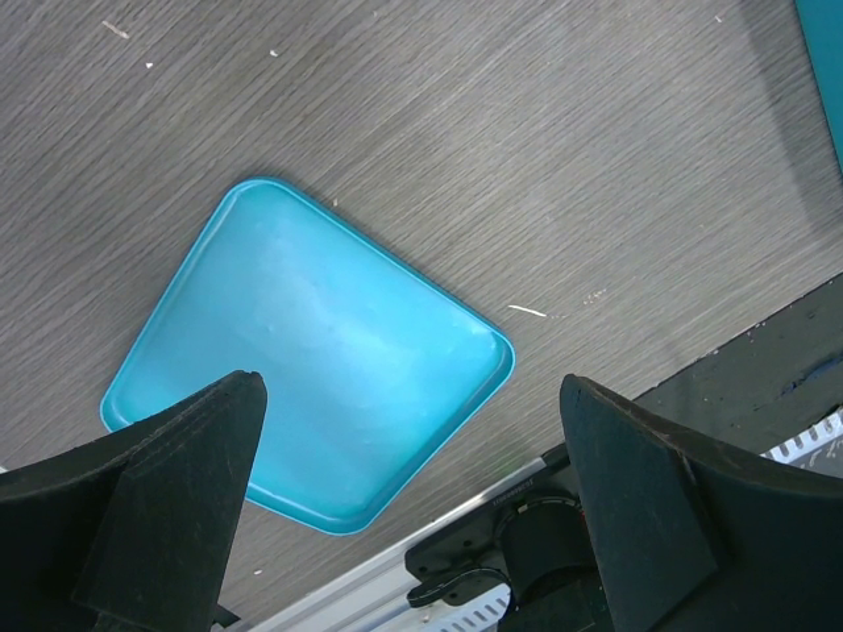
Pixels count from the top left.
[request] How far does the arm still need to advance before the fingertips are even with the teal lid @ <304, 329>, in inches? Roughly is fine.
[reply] Around 4 in forward.
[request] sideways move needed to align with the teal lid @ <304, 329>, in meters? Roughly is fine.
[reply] Probably 0.06 m to the left.
